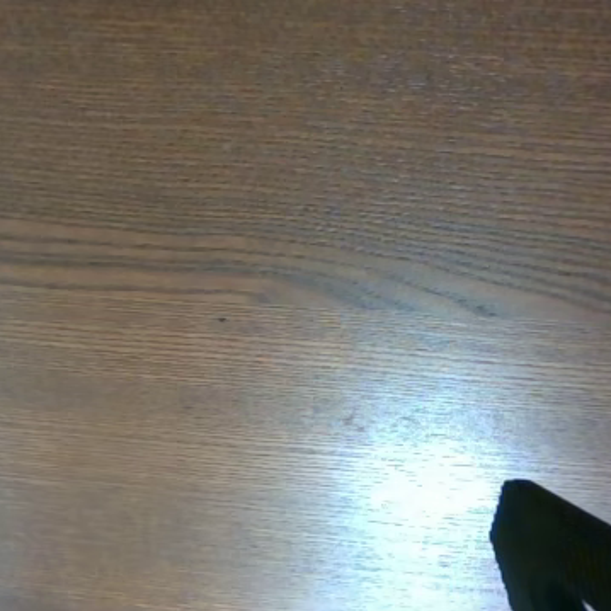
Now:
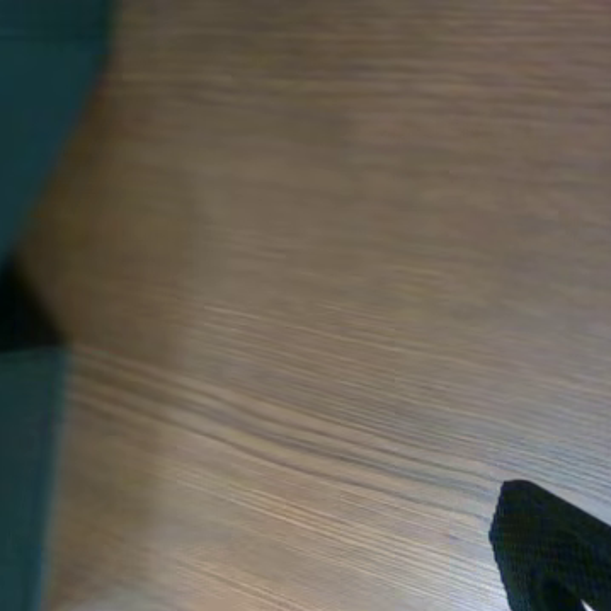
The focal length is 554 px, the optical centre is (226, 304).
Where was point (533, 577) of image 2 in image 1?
on the gripper
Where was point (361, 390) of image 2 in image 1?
[102, 182]
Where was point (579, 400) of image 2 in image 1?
[321, 149]
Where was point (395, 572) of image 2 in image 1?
[175, 367]
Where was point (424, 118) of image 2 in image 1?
out of view
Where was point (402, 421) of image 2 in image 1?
[152, 208]
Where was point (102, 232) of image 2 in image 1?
out of view
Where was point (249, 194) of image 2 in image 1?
out of view
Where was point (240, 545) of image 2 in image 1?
[13, 383]
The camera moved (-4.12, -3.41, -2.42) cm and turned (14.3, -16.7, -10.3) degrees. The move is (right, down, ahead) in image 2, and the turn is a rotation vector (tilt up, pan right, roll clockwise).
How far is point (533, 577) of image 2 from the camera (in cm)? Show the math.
Match in image 1: it moves with the camera, so can't triangulate
Depth: about 8.3 cm
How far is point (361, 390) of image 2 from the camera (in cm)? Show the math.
Match in image 1: (102, 182)
Lens distortion: small
With the camera's turn undone = (102, 182) rotated by (-14.3, 16.7, 10.3) degrees = (277, 318)
Disparity in x = 277 - 361 = -84 px
Pixels from centre = 277 - 226 = 51 px
Depth = (focal length * move right - pixels from centre * move ahead) / disparity = (554 * (-4.12) - 51 * (-2.42)) / (-84) = (-2282.48 - (-123.42)) / (-84) = -2159.06 / (-84) = 25.7 cm
